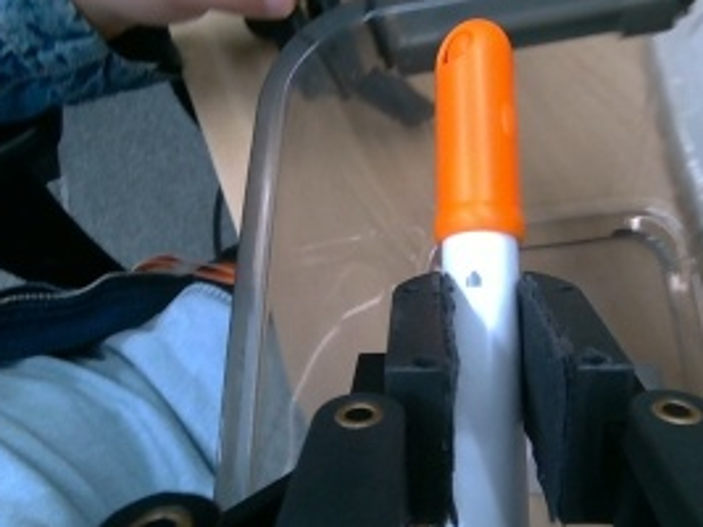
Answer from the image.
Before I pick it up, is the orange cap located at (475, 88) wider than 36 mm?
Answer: no
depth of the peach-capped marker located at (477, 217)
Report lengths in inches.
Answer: about 4.3 in
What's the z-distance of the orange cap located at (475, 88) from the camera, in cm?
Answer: about 12.2 cm
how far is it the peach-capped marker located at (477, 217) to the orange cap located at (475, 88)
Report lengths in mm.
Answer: about 32 mm
